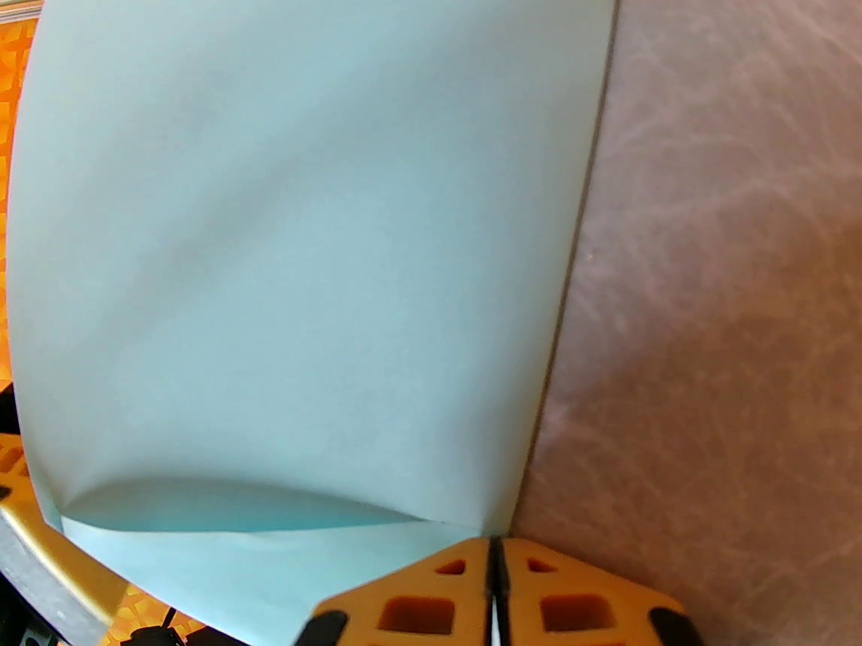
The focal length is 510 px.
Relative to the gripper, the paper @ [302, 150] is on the left.
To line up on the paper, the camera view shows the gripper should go up.
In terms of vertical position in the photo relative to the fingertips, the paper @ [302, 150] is further up.
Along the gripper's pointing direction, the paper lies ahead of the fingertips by 0.022 metres.
